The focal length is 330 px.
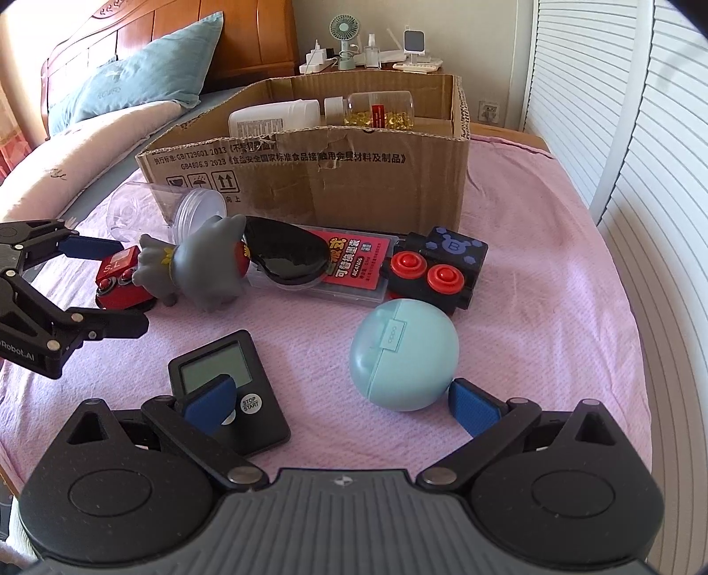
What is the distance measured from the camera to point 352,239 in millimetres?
216

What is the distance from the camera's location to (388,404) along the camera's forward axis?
0.453 feet

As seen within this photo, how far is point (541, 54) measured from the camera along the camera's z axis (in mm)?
708

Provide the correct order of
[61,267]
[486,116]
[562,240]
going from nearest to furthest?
[562,240] < [61,267] < [486,116]

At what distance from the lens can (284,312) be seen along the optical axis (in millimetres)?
194

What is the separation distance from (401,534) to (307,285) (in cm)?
15.5

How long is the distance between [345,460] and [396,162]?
161 millimetres

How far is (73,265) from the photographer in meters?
0.26

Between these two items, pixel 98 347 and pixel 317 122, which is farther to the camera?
pixel 317 122

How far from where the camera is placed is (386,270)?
0.596 feet

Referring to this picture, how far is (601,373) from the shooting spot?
14.0 centimetres

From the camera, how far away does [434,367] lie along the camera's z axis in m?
0.14

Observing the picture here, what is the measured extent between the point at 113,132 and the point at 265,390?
873 mm

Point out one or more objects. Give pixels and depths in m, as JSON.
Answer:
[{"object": "black timer", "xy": [263, 426], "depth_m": 0.141}, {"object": "blue pillow", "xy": [141, 74], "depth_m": 0.764}, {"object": "red-labelled flat case", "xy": [349, 265], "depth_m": 0.201}, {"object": "black toy train", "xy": [436, 270], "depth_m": 0.168}]

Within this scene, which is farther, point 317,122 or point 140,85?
point 140,85

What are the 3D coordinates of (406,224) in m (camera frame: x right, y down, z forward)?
(0.042, -0.052, 0.212)

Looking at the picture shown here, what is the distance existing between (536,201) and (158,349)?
321 millimetres

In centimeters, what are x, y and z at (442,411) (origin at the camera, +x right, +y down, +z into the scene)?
(4.8, 5.2, 14.7)
